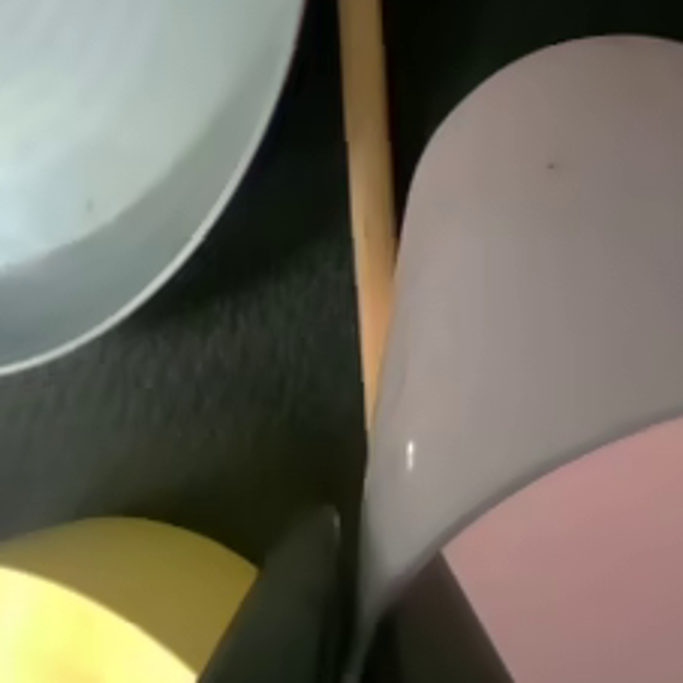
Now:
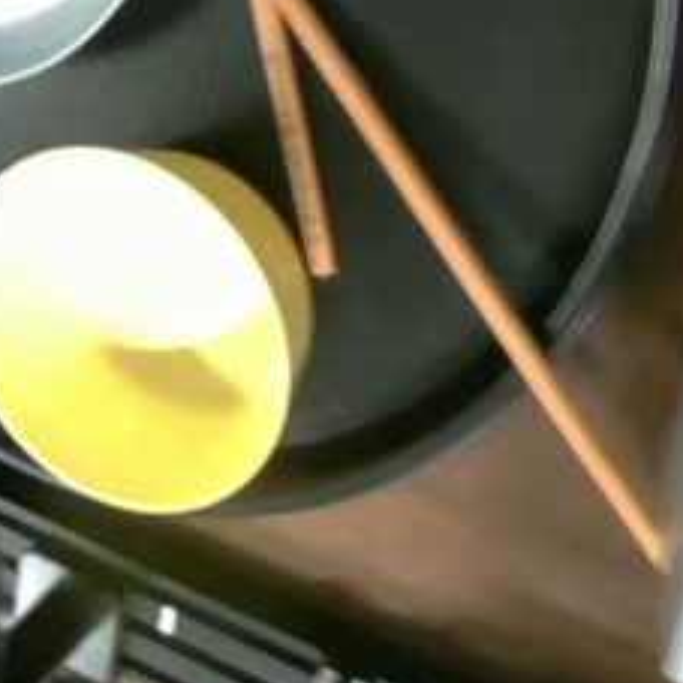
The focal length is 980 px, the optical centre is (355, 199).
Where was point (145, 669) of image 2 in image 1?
out of view
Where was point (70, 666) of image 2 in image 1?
out of view
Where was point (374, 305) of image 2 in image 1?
out of view
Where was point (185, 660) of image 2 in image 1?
out of view
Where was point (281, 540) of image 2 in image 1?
out of view
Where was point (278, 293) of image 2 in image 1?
out of view
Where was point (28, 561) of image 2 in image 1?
out of view
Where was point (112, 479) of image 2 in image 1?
out of view
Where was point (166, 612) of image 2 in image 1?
out of view
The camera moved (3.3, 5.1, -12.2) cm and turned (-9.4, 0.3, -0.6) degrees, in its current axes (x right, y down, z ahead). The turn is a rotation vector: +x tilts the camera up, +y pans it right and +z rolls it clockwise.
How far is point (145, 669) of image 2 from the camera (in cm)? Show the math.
Same point in image 1: out of view, so can't triangulate
Estimated depth: about 39.6 cm
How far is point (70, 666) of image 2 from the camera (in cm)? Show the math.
Same point in image 1: out of view, so can't triangulate
Estimated depth: about 37.7 cm
